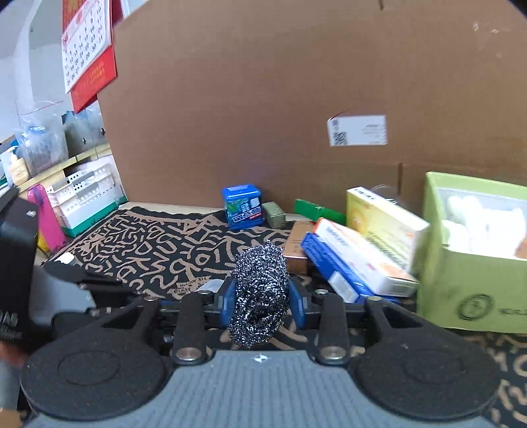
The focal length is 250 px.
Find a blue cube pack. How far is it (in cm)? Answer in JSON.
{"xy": [243, 205], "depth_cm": 37.0}
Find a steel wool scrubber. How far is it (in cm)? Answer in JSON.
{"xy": [260, 292], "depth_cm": 12.7}
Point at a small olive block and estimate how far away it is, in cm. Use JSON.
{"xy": [274, 214], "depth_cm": 37.1}
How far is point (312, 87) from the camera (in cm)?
29.0
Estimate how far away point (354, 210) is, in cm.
28.9
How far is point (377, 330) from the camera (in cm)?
6.6
